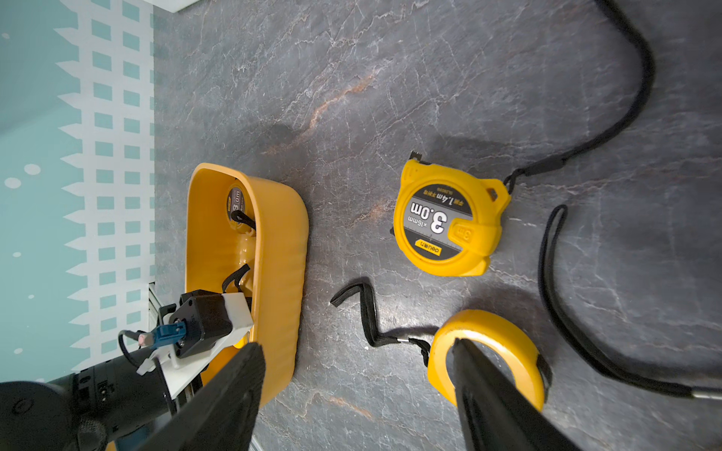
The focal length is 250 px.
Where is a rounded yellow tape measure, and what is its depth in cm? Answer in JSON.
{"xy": [480, 326], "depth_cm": 13.9}
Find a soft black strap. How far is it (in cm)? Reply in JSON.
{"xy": [359, 285], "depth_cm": 21.8}
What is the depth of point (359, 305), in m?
0.227
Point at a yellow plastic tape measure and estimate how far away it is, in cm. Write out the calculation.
Location: (449, 205)
Opposite edges: (396, 204), (499, 238)
Span in pixels = sqrt((499 - 396)^2 + (238 - 204)^2) = 108 px
Real span ≈ 6.0 cm
Distance = focal length * real span / span in pixels = 250 * 6.0 / 108 = 13.9 cm
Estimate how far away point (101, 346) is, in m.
0.657
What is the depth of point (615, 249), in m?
0.122
